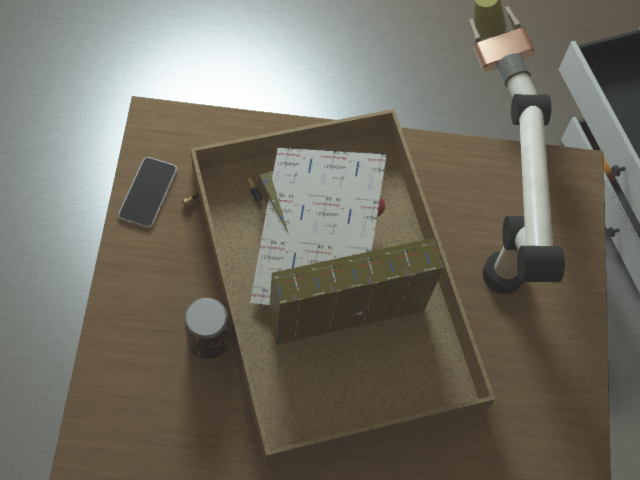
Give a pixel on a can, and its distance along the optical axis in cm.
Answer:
(206, 328), 180.7 cm

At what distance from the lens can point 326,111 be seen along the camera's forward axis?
3031 millimetres

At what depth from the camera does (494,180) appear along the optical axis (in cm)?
209.7

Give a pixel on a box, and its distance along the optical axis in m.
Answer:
[353,290], 1.760 m

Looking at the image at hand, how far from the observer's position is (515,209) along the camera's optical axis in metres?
2.071

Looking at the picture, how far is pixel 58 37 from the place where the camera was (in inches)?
121.62

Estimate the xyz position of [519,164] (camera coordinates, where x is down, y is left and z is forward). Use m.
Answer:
(-0.149, -0.394, 2.117)

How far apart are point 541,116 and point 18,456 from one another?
1.459 meters

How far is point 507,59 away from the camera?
2.075 meters

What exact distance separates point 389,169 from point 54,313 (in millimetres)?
1070

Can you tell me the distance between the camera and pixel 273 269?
6.355ft

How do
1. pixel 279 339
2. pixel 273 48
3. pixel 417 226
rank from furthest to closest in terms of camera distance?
1. pixel 273 48
2. pixel 417 226
3. pixel 279 339

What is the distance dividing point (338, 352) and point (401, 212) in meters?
0.312

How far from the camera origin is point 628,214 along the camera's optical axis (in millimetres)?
2925

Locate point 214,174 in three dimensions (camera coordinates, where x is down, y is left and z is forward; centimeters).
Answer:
(-12.6, 20.3, 206.2)

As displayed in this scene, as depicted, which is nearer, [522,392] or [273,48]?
[522,392]

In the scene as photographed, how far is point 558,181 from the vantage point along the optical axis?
2105mm

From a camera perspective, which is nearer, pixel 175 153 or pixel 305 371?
pixel 305 371

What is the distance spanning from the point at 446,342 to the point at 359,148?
0.431 metres
